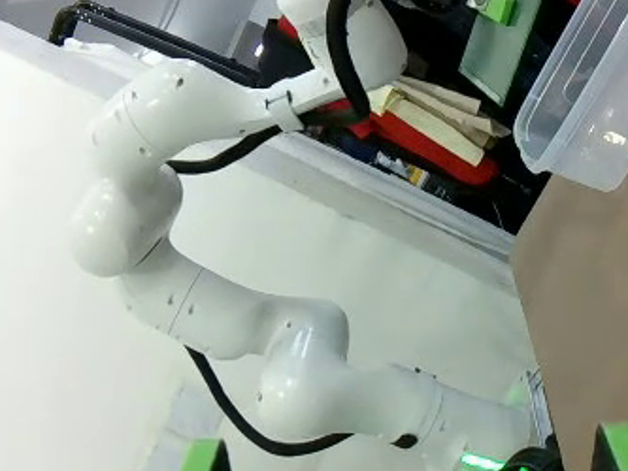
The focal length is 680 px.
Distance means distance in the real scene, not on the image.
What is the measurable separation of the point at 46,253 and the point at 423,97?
1.32 m

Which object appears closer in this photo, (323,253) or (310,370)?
(310,370)

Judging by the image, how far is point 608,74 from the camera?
625mm

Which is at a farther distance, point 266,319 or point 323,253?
point 323,253

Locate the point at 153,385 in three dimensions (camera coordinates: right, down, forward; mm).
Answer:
(-561, 510, 2272)

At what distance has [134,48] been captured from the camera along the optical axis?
2.39 metres

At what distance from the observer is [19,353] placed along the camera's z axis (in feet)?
7.70

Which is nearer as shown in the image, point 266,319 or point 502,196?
point 266,319

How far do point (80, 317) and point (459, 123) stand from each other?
1.40m

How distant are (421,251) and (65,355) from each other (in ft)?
4.30

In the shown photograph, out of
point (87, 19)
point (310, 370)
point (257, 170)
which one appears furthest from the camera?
point (87, 19)

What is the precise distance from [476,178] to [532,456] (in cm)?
128.8

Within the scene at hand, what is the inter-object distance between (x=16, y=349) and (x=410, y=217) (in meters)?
1.51

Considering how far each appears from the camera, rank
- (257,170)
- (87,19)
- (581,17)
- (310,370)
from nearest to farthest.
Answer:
(581,17), (310,370), (257,170), (87,19)

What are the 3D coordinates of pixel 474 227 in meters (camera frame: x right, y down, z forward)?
(0.547, -0.030, 2.285)

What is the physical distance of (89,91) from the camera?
6.427 feet

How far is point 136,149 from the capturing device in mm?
740

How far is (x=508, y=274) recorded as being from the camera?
6.728 ft

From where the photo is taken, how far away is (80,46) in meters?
2.25

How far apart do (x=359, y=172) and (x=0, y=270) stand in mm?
1310

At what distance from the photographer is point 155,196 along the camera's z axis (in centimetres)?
79.4

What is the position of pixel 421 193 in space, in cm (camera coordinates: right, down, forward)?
(37.9, -15.1, 238.6)

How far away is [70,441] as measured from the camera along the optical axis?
246.3 cm
